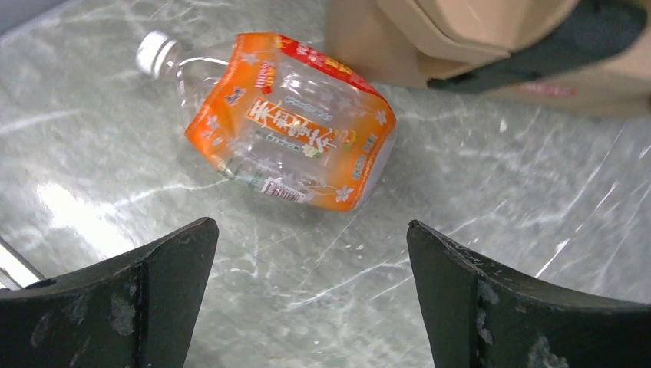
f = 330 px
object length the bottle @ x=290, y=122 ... 7.7 inches
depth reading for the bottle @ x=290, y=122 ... 10.3 inches
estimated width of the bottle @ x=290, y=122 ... 4.5 inches
